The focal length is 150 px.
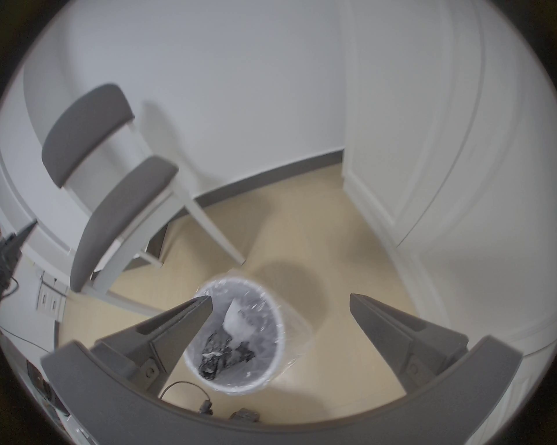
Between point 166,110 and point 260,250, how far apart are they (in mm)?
713

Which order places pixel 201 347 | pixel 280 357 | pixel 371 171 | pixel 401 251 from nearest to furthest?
pixel 280 357
pixel 201 347
pixel 401 251
pixel 371 171

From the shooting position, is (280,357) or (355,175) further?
(355,175)

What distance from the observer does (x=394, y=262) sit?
442mm

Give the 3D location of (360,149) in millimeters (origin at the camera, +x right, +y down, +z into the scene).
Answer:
(279, -251, 442)

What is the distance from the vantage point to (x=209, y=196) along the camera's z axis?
810 mm

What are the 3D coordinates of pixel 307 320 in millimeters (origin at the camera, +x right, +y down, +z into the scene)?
(92, 307, 420)

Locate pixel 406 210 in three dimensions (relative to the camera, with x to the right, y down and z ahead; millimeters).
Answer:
(341, -34, 326)

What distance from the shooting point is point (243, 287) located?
0.289m

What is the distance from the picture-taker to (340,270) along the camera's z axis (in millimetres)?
492

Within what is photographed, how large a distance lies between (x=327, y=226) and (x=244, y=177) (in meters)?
0.498

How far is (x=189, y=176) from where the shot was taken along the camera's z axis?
692 mm

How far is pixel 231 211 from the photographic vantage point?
2.577 feet

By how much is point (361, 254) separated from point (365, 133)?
0.414m

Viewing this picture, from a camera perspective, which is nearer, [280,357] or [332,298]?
[280,357]

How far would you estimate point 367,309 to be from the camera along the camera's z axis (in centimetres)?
6.9

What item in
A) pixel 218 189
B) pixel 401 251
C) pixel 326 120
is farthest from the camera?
pixel 218 189

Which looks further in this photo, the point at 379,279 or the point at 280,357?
the point at 379,279

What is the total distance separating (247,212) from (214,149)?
0.350 m

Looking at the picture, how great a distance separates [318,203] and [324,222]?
4.53 inches

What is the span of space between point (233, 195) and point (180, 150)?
1.222 feet

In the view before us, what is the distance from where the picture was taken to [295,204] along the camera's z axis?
0.718 metres

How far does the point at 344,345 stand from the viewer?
348mm
